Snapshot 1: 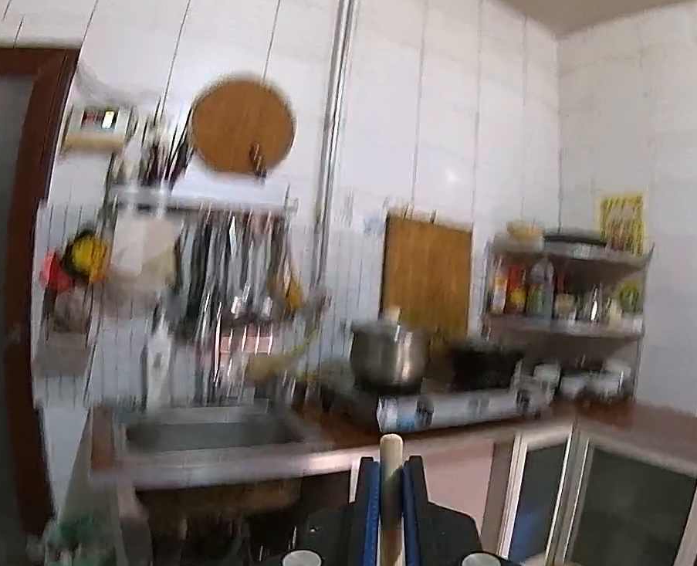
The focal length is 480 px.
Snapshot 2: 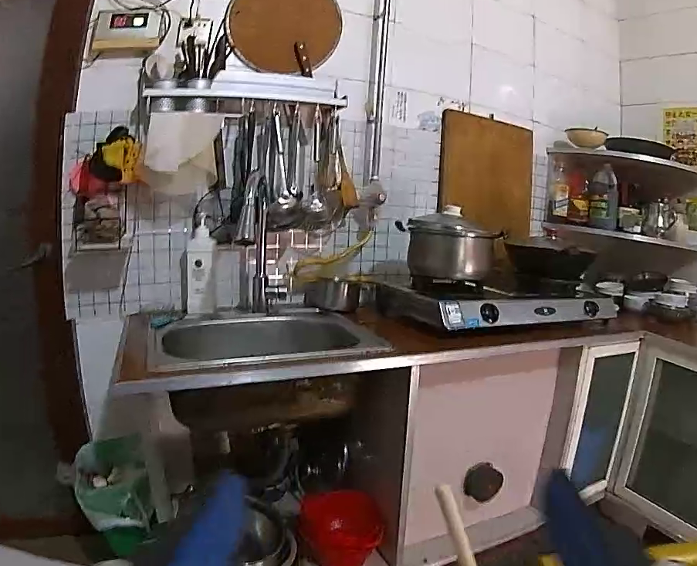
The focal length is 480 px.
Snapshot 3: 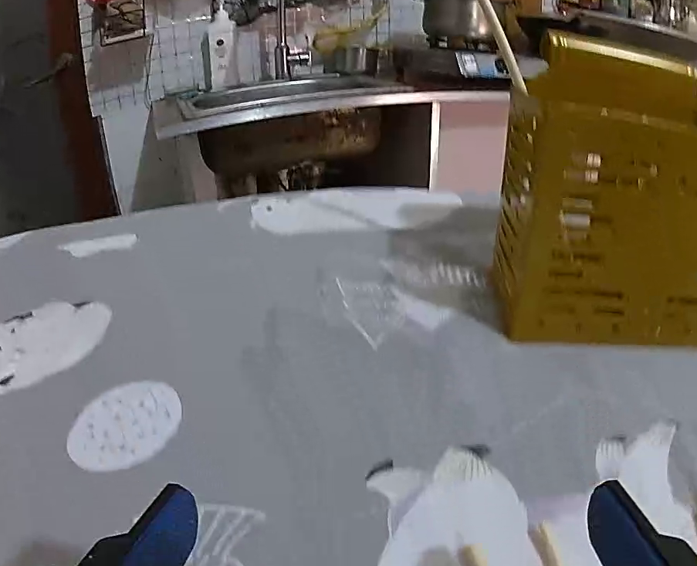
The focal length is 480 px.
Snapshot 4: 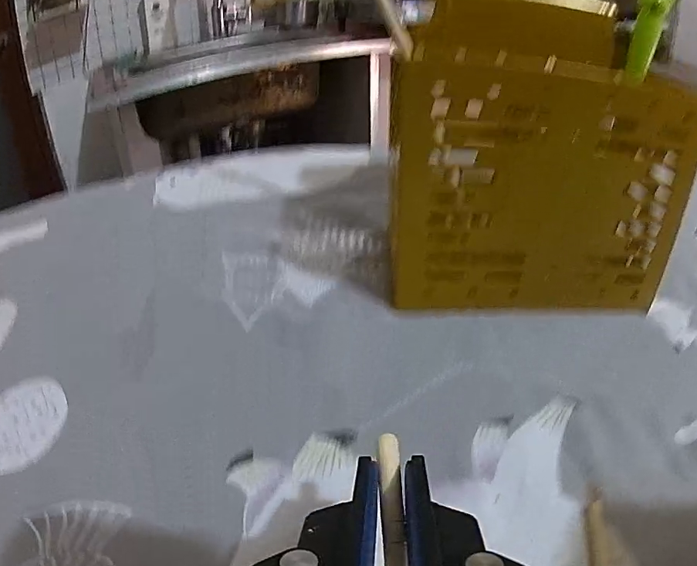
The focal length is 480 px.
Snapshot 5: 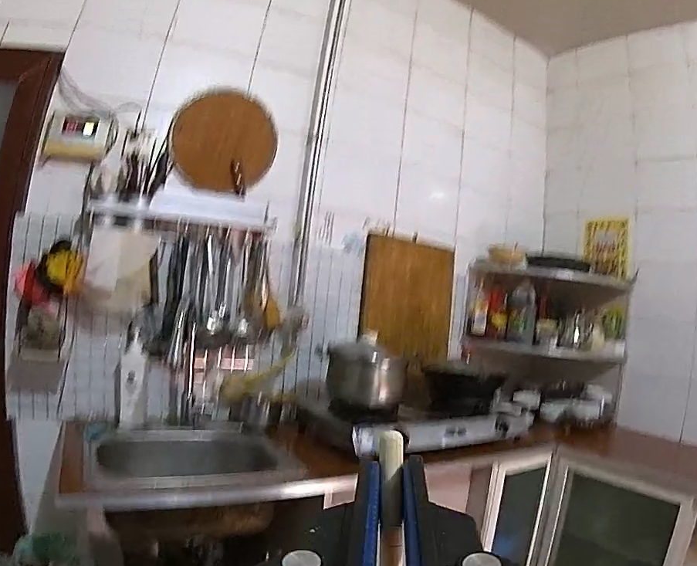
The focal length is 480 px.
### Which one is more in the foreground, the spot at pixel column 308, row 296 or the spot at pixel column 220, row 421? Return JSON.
{"value": "spot at pixel column 220, row 421"}

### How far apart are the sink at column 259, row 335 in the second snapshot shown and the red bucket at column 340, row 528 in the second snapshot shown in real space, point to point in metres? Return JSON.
{"value_m": 0.55}

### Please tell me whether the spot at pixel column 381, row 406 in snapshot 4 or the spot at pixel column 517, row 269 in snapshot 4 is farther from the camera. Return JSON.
{"value": "spot at pixel column 517, row 269 in snapshot 4"}

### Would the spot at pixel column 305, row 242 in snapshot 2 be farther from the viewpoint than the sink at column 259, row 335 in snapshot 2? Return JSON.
{"value": true}

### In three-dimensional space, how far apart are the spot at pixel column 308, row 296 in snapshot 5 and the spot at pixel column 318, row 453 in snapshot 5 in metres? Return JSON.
{"value_m": 0.60}

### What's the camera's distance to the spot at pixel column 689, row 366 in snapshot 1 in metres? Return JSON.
{"value_m": 1.62}

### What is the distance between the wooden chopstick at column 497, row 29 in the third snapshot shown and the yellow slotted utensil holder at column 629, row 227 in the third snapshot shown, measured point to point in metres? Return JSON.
{"value_m": 0.13}

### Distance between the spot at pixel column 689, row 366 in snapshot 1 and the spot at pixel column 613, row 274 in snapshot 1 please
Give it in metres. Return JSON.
{"value_m": 0.55}

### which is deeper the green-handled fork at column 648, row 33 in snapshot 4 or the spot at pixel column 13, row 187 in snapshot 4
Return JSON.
{"value": "spot at pixel column 13, row 187 in snapshot 4"}

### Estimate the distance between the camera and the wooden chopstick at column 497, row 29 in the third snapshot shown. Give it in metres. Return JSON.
{"value_m": 0.24}

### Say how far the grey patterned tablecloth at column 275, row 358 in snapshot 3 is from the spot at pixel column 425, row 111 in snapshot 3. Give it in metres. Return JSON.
{"value_m": 0.98}

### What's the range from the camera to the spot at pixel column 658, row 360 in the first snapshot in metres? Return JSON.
{"value_m": 1.76}

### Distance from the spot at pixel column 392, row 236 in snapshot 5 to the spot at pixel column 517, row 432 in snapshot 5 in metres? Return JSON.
{"value_m": 0.86}

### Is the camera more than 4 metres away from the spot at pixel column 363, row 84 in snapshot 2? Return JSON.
{"value": false}

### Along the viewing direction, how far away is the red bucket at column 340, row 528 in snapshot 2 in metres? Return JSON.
{"value_m": 1.13}

